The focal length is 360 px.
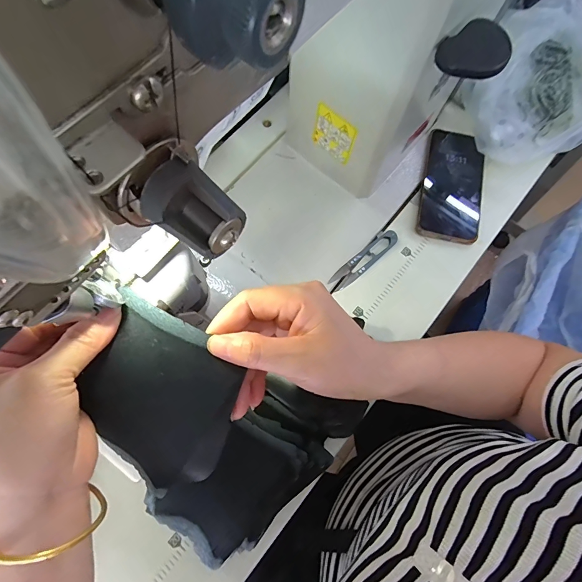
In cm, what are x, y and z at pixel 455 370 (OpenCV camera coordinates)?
(13.6, 6.5, 28.4)

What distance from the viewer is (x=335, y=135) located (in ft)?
1.28

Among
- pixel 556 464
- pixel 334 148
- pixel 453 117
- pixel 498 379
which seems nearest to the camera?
pixel 556 464

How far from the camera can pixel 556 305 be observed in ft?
2.43

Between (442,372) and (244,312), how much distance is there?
0.17m

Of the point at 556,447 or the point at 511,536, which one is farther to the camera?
the point at 556,447

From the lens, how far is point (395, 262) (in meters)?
0.44

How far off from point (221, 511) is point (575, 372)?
1.029 ft

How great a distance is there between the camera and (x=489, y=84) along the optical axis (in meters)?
0.42

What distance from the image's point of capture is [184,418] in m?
0.23

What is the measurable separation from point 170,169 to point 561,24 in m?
0.53

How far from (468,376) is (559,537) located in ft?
0.44

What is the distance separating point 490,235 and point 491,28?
0.23 meters

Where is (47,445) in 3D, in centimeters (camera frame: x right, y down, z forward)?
(-11.3, 7.3, 17.3)

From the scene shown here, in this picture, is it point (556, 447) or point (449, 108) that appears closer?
point (556, 447)

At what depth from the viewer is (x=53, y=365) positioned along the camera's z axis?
7.40 inches

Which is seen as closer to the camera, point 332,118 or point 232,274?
point 332,118

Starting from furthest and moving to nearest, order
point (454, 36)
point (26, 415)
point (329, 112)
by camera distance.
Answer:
point (329, 112) → point (454, 36) → point (26, 415)

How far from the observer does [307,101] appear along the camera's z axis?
38.4 cm

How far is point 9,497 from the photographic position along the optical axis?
0.16 meters

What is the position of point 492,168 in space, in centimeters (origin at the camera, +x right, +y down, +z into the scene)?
(26.0, -15.7, 45.4)

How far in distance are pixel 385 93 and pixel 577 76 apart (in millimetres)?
350

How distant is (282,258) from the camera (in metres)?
0.43
